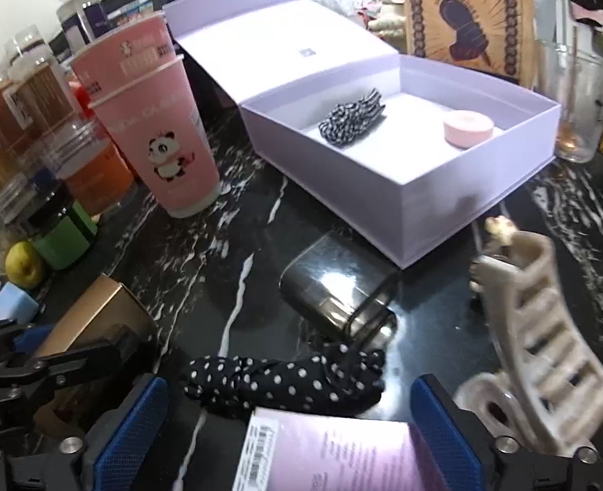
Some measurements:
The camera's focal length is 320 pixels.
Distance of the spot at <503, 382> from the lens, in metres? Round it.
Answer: 0.10
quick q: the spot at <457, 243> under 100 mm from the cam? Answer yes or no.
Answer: no
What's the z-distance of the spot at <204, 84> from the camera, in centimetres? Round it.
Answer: 44
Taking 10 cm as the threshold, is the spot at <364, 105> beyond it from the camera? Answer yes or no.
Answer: yes
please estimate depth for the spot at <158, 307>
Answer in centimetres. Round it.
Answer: 21
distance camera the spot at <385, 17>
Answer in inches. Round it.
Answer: 18
